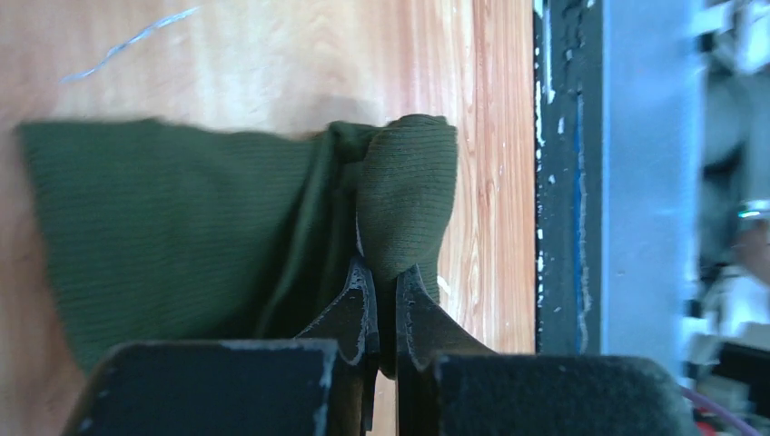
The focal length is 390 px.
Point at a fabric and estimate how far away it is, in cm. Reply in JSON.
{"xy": [196, 218], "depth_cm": 11.7}
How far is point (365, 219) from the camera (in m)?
0.125
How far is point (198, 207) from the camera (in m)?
0.117
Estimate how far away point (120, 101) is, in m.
0.110
